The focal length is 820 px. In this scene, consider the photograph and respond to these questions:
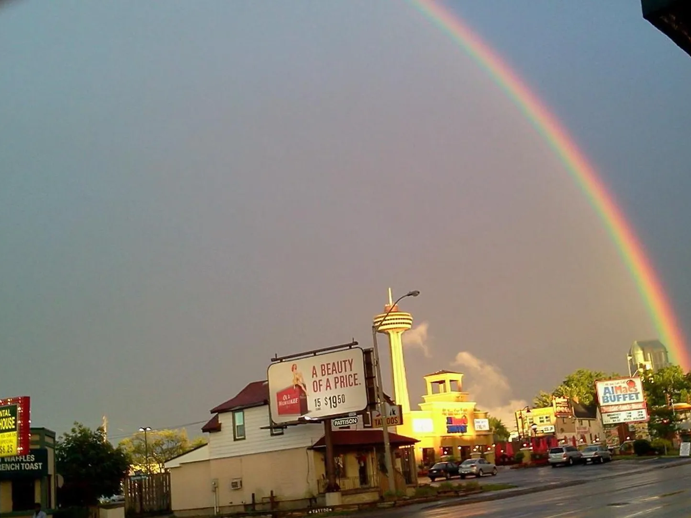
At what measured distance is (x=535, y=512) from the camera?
2606 cm

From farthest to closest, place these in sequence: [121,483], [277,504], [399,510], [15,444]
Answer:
1. [121,483]
2. [277,504]
3. [399,510]
4. [15,444]

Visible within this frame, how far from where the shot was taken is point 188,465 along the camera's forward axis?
5176 cm

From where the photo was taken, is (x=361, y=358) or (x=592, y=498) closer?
(x=592, y=498)

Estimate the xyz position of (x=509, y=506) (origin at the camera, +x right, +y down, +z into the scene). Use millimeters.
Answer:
(6162, 9290, 30576)

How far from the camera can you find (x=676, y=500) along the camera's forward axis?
25.8m

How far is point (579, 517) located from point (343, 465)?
26.1 m

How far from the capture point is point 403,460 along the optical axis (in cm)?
5444

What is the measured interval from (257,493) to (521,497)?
1683cm

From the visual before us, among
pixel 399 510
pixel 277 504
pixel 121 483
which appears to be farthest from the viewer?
pixel 121 483

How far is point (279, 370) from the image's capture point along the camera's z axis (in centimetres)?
4966

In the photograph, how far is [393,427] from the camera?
7129cm

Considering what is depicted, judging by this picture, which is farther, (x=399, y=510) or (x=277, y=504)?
(x=277, y=504)

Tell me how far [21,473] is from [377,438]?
20743 mm

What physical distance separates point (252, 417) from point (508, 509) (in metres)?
24.1

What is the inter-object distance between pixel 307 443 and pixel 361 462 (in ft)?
12.7

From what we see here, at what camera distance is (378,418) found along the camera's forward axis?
5209 centimetres

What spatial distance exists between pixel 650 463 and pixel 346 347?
28.0 metres

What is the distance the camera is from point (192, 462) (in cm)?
5160

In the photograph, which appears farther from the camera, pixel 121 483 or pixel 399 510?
pixel 121 483

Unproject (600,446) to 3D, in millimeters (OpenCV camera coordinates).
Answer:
(22954, 16898, 73331)

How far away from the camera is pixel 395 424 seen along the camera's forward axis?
4725 cm

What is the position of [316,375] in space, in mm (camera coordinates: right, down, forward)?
(-1678, 6871, 48471)
